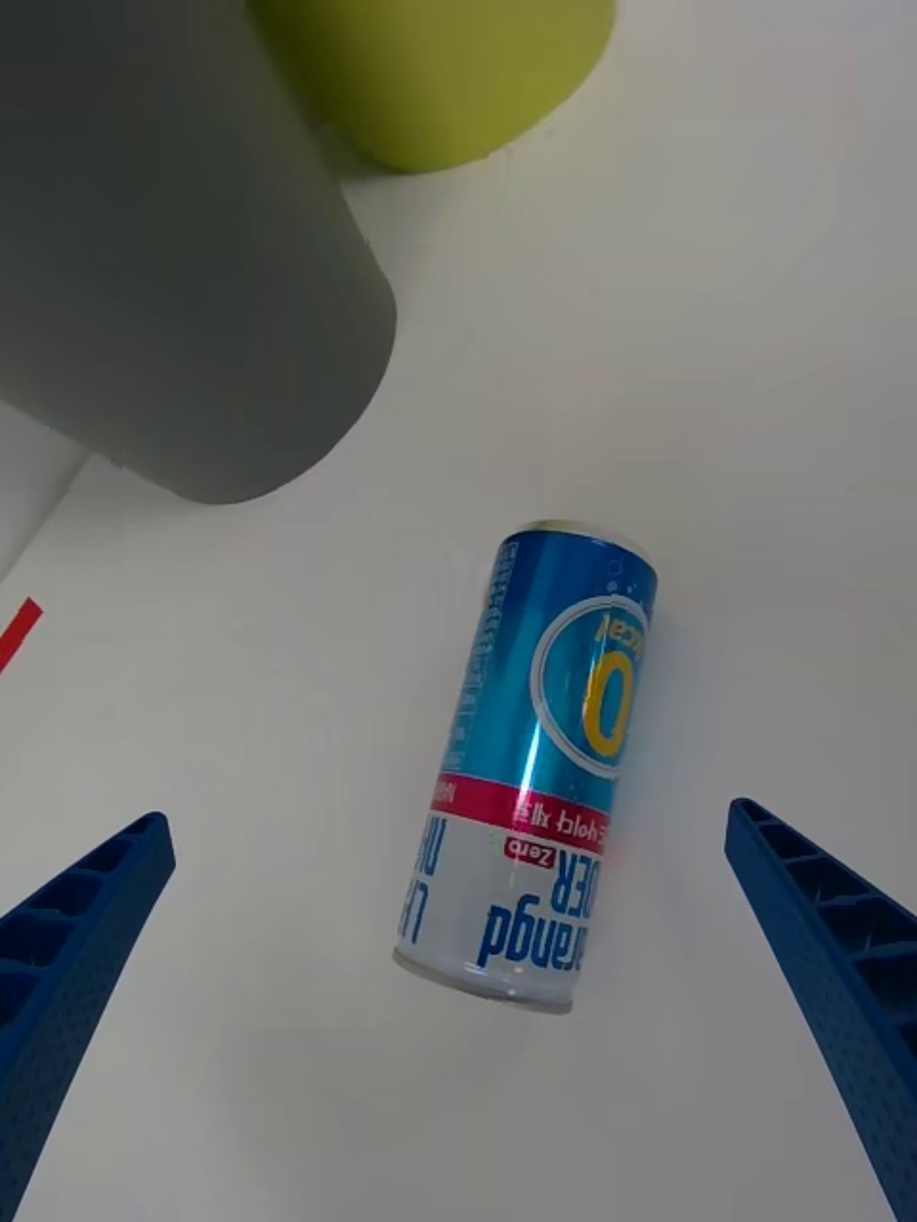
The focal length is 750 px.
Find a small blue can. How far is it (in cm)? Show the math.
Location: (545, 764)
Endpoints: (477, 993), (592, 536)
Size in the image = √((592 − 477)² + (993 − 536)²) = 471 px
Real size ≈ 12.8 cm
Distance = focal length × real size / size in the image = 750 × 12.8 / 471 = 20.4 cm
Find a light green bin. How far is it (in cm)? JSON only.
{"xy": [436, 71], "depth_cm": 34.3}
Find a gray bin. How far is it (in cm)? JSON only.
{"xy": [172, 270], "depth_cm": 25.0}
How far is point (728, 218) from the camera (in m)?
0.303
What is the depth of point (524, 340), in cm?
32.7
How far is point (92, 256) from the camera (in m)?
0.232
